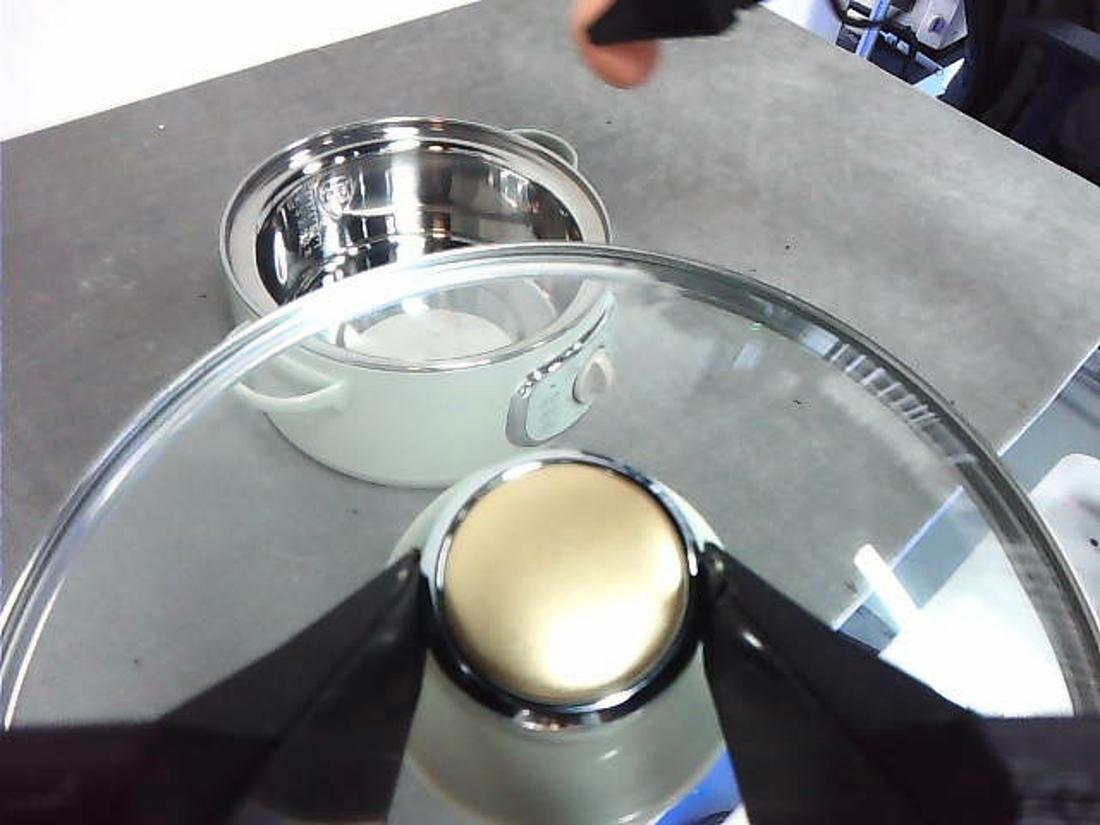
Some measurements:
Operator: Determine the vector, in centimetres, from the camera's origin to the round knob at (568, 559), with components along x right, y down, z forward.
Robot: (0.1, 2.1, 11.3)
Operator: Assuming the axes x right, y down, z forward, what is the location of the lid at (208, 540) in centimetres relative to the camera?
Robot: (-21.8, 7.8, 48.4)
